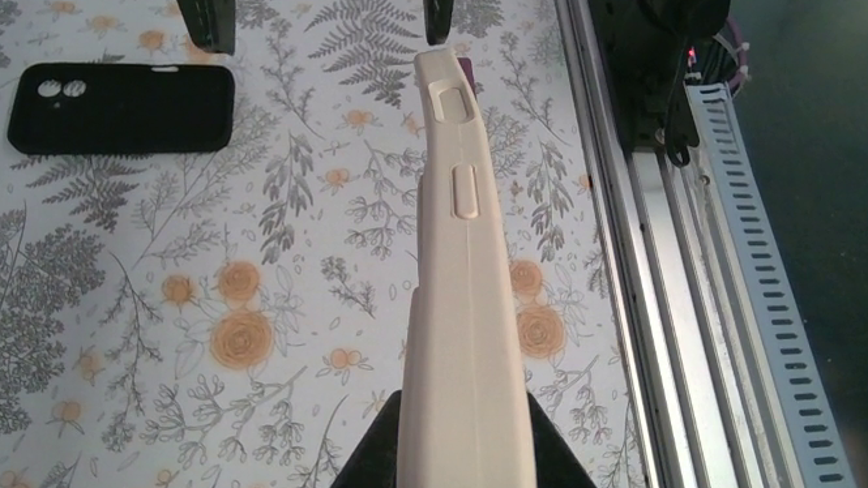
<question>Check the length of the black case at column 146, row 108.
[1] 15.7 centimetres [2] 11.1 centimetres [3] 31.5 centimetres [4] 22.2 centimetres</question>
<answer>1</answer>
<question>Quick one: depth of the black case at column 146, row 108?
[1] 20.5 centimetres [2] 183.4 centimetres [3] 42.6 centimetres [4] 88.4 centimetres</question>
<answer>3</answer>
